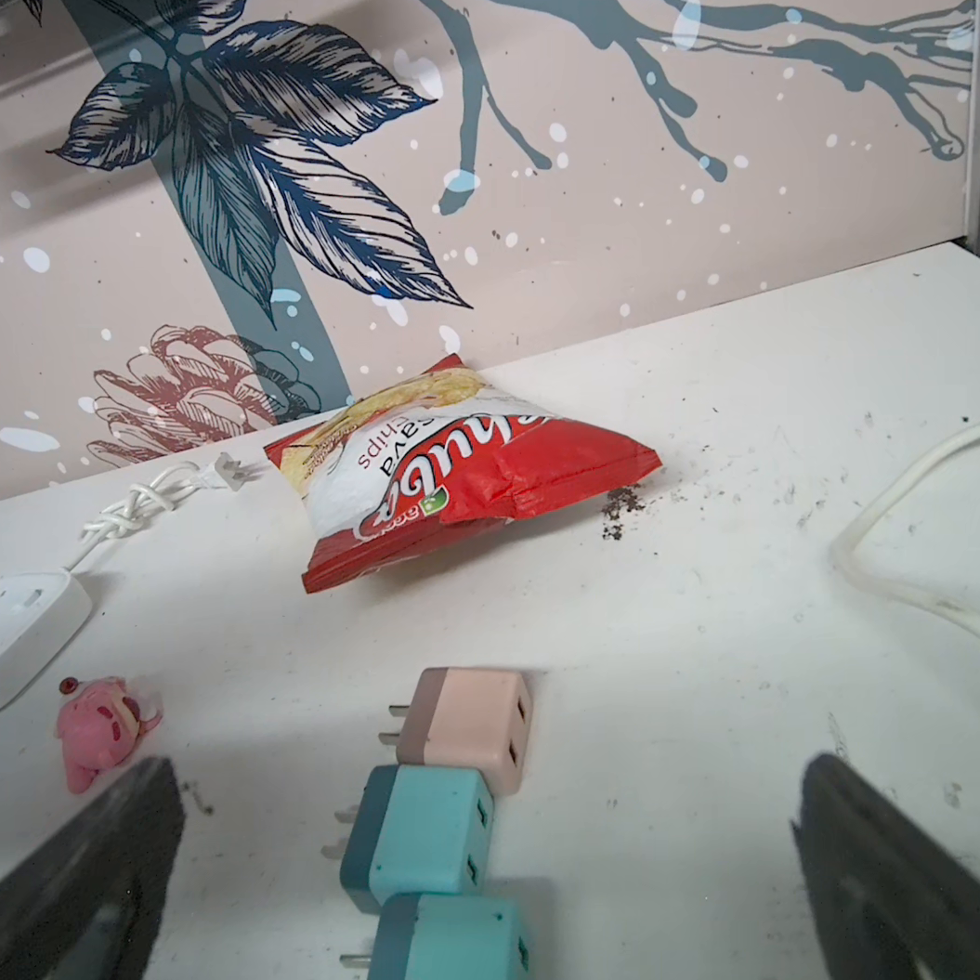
Which word wrongly describes where the pink pig is relative to the blue socket block at column 420, row 838, left or right?
Answer:
Right
In the camera's view, would moving the gripper a little to the right bring it sideways nearer to the pink pig?
Answer:
No
